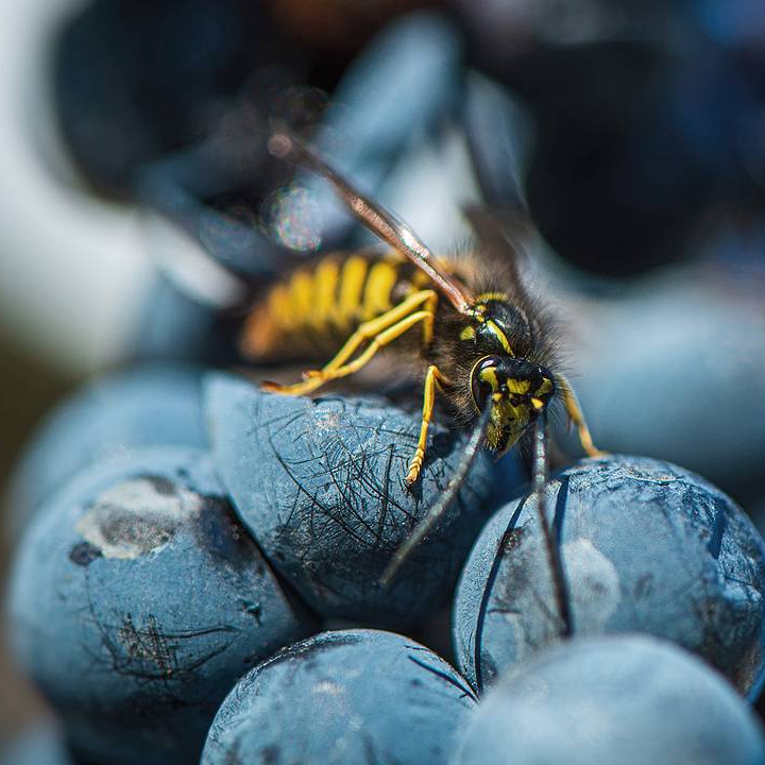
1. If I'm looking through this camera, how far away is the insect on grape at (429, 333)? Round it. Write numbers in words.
Five centimetres
